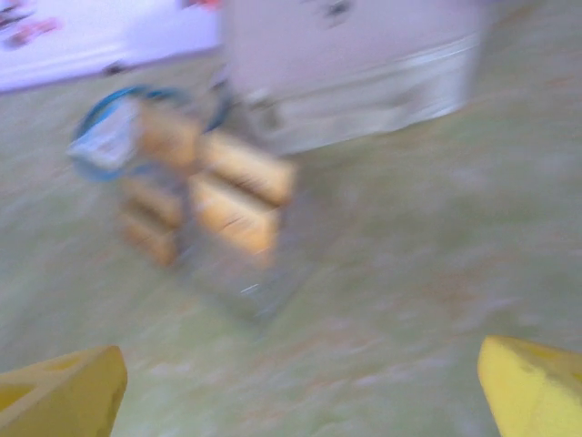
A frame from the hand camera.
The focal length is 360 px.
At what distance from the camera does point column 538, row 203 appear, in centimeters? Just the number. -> 31.7
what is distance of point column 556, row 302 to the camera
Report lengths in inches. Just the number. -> 10.8
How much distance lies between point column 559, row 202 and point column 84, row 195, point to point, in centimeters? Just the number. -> 51.7
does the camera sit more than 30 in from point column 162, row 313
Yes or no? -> no
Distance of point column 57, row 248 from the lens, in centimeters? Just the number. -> 40.5
